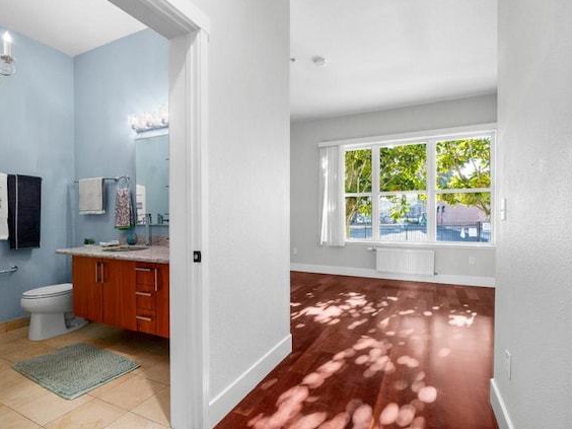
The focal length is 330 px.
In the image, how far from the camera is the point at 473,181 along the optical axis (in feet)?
16.8

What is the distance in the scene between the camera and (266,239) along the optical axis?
2231 mm

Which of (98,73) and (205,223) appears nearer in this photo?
(205,223)

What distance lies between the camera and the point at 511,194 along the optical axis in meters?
1.58

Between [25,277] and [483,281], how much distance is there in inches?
230

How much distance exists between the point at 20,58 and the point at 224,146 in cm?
285

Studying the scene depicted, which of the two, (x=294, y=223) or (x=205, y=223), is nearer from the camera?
(x=205, y=223)

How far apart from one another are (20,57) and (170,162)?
9.14 feet

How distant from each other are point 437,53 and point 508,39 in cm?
229

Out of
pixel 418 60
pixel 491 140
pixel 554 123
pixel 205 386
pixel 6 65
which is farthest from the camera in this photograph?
pixel 491 140

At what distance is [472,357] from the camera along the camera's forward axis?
2.56 meters

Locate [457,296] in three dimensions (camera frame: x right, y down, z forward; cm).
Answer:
(227, 109, 441)

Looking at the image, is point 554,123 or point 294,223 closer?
point 554,123

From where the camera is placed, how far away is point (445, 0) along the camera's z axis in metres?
2.75

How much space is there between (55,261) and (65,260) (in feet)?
0.32

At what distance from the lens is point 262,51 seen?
2.16 meters

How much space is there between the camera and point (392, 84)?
178 inches

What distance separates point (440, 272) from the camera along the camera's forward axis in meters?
5.22

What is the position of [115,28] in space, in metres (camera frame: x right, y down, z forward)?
(-1.65, -1.79, 3.08)

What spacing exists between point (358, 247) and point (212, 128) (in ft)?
14.9

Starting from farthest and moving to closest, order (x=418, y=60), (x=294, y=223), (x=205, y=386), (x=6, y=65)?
(x=294, y=223)
(x=418, y=60)
(x=6, y=65)
(x=205, y=386)

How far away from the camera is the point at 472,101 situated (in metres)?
4.99

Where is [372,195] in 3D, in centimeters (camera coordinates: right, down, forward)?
(150, -33, 573)
